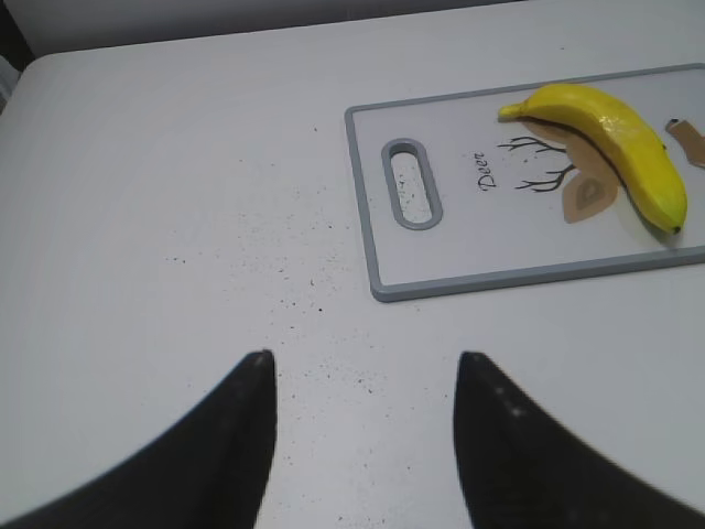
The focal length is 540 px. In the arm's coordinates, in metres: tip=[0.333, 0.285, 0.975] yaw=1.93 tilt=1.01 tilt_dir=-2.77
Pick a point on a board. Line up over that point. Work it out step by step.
Board: pixel (486, 282)
Going straight down, the gripper lands: below the image
Offset right in the image ≈ 0.088 m
Offset up in the image ≈ 0.170 m
Image right, in the arm's axes = (cos(yaw), sin(yaw)) = (cos(1.93), sin(1.93)) = (-0.352, 0.936)
Image up, in the arm's axes = (-sin(yaw), cos(yaw)) = (-0.936, -0.352)
Move = offset right × image right + offset up × image up = 0.088 × (-0.352, 0.936) + 0.170 × (-0.936, -0.352) = (-0.190, 0.023) m
New position = tip + move = (0.333, 0.285) + (-0.190, 0.023) = (0.143, 0.308) m
Length of the move = √((-0.190)² + 0.023²) = 0.191 m
Already lined up (within 0.02 m)? 0.191 ≥ 0.02, so no
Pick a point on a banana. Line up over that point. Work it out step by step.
Banana: pixel (617, 137)
Going straight down, the gripper lands: below the image
Offset right in the image ≈ 0.206 m
Offset up in the image ≈ 0.296 m
Image right, in the arm's axes = (cos(yaw), sin(yaw)) = (cos(1.93), sin(1.93)) = (-0.352, 0.936)
Image up, in the arm's axes = (-sin(yaw), cos(yaw)) = (-0.936, -0.352)
Move = offset right × image right + offset up × image up = 0.206 × (-0.352, 0.936) + 0.296 × (-0.936, -0.352) = (-0.350, 0.089) m
New position = tip + move = (0.333, 0.285) + (-0.350, 0.089) = (-0.017, 0.374) m
Length of the move = √((-0.350)² + 0.089²) = 0.361 m
Already lined up (within 0.02 m)? 0.361 ≥ 0.02, so no
